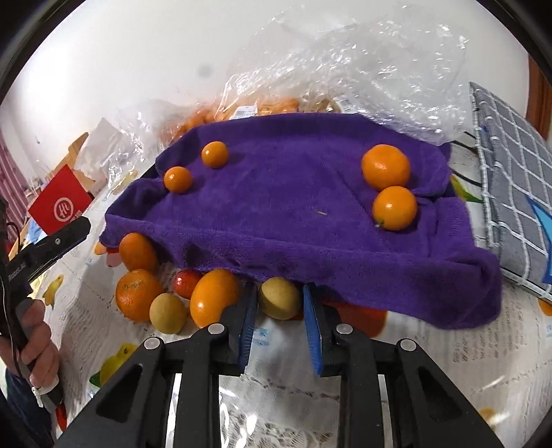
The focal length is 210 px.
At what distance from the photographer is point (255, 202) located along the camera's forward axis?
0.622ft

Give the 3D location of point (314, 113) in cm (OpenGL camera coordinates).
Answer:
(4.4, 15.2, -23.4)

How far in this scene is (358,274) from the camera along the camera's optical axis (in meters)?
0.103

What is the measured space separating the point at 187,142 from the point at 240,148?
0.285 feet

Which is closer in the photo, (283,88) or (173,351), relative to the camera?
(173,351)

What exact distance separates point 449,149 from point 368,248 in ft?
0.565

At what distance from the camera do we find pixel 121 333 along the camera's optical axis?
0.127 metres

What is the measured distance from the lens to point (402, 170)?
0.143m

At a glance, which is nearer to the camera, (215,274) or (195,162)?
(215,274)

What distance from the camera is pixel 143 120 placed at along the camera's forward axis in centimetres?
27.2

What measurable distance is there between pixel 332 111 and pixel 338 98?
0.083 ft

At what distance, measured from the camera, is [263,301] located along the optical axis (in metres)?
0.114

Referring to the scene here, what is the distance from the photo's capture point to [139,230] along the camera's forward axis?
154 mm

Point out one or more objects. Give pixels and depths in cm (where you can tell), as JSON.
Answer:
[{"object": "purple towel", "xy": [293, 207], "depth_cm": 17.6}, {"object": "mandarin", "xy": [385, 166], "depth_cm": 14.7}, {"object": "grey checked cloth", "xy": [511, 179]}, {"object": "red fruit", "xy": [186, 281], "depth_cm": 13.0}, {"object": "kumquat", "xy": [215, 154], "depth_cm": 23.1}, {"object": "yellow-brown fruit", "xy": [279, 298], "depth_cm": 11.0}]

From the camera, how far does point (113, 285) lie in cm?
16.2

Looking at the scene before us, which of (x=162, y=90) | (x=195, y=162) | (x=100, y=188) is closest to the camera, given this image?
(x=195, y=162)

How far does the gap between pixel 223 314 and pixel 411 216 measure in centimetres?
13.0

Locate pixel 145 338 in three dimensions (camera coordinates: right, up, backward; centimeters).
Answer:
(-10.2, -7.9, -12.4)
